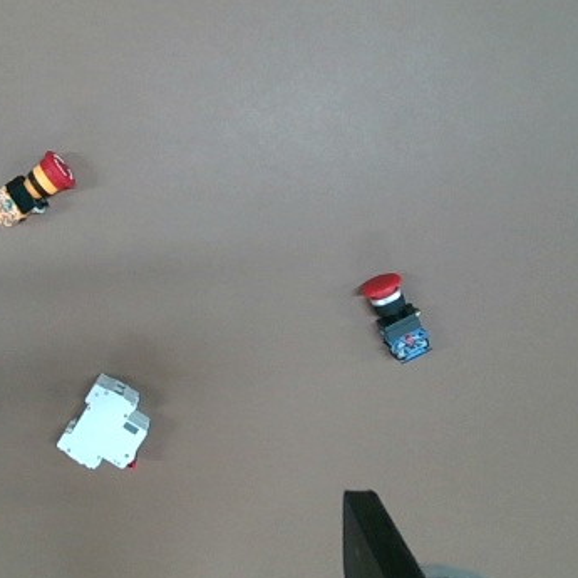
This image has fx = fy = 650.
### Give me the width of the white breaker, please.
5.9 cm

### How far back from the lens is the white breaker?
60.3 cm

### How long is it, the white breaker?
8.4 cm

